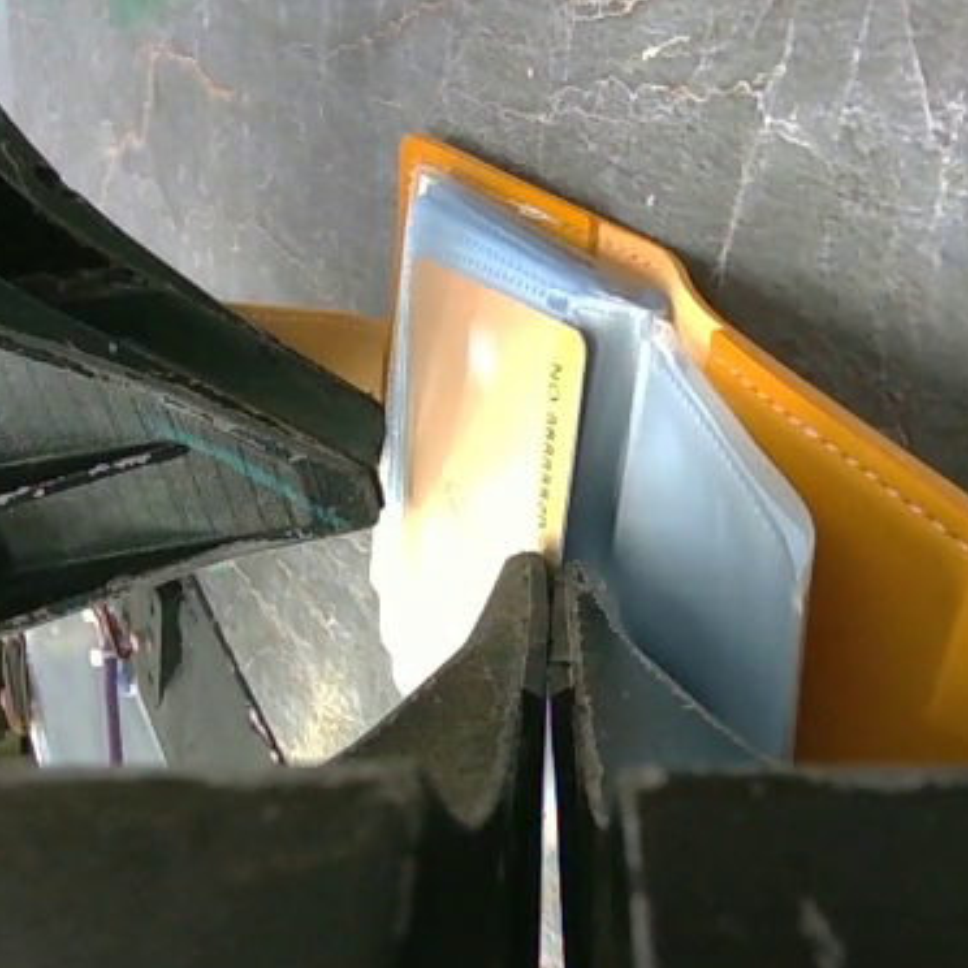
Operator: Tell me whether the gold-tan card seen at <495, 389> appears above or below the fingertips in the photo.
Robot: above
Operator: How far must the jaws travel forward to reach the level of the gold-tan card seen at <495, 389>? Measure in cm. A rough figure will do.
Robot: approx. 3 cm
